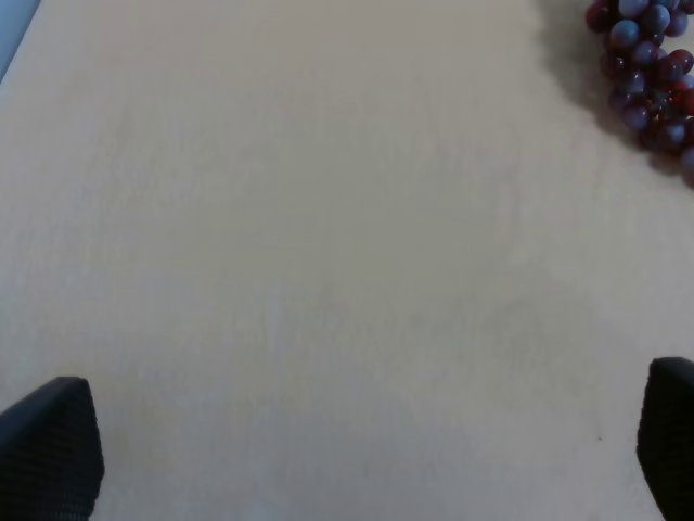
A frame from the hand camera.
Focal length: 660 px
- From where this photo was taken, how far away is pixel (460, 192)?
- approximately 17.0in
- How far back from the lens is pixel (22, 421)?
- approximately 3.9in
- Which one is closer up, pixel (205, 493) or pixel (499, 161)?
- pixel (205, 493)
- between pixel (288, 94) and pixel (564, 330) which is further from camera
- pixel (288, 94)
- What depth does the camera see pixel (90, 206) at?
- approximately 16.2in
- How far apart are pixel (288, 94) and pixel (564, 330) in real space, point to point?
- approximately 9.5in
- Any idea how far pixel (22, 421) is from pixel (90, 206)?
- approximately 13.3in
